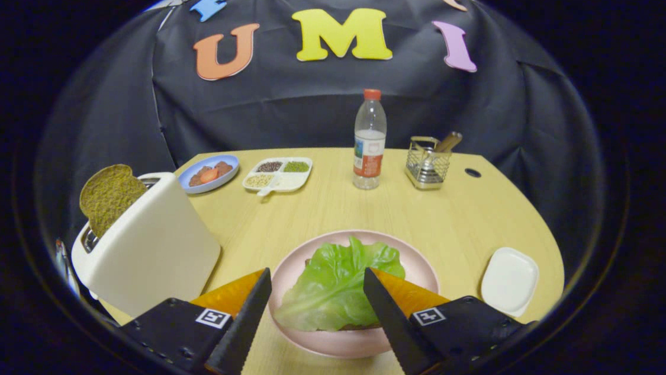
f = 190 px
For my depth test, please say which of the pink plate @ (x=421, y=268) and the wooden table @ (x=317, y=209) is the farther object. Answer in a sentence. Between the pink plate @ (x=421, y=268) and the wooden table @ (x=317, y=209), the object deeper in the scene is the wooden table.
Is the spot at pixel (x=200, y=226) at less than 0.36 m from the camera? yep
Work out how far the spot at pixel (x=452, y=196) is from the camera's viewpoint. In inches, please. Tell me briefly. The depth of the spot at pixel (x=452, y=196) is 14.9 in.
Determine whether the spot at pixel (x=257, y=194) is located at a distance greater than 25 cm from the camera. yep
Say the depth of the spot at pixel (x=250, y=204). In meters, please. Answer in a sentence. The z-distance from the camera to the spot at pixel (x=250, y=204) is 0.378 m.
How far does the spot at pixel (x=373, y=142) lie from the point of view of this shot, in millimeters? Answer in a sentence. From where the picture was taken, the spot at pixel (x=373, y=142) is about 348 mm away.
